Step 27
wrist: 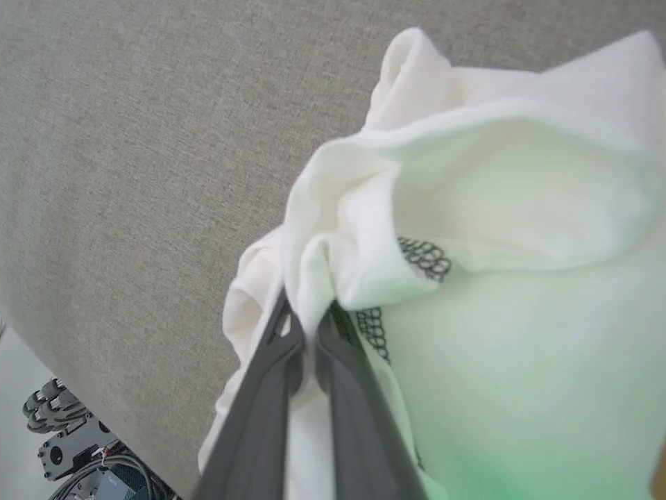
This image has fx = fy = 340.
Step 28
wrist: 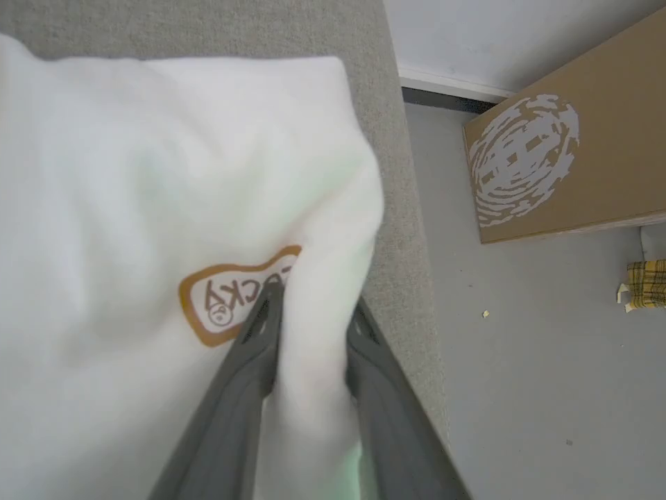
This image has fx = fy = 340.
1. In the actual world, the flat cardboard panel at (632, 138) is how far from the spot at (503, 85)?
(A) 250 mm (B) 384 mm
(A)
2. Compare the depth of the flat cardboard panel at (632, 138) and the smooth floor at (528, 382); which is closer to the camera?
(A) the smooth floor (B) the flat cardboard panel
(B)
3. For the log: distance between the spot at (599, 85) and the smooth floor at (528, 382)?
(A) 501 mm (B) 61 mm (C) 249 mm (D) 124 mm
(A)
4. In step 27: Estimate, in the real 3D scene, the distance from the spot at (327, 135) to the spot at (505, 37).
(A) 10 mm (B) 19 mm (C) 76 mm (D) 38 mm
(C)
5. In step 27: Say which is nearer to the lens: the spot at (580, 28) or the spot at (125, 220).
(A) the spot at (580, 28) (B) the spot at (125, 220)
(A)
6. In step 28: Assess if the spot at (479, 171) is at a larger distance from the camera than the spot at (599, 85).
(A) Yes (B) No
(A)
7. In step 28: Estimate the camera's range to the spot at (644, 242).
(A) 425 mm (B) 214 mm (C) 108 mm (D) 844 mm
(D)
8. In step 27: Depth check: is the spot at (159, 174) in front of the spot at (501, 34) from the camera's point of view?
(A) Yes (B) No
(B)
